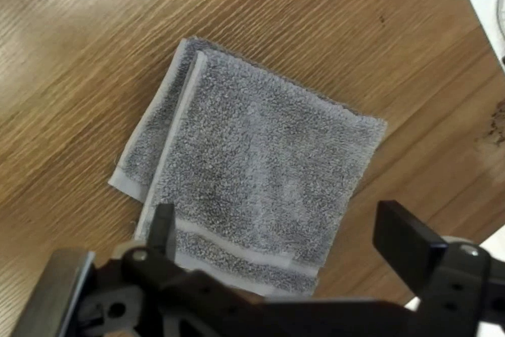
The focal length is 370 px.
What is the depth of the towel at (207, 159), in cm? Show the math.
Actual span: about 19.0 cm
Edges: (136, 127), (340, 220)
Apparent span = sqrt((340 - 136)^2 + (220 - 127)^2) = 224 px
Depth = focal length * actual span / apparent span = 370 * 19.0 / 224 = 31.4 cm
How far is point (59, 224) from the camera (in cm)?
29.7
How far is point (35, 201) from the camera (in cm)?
28.8
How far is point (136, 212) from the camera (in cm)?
30.6
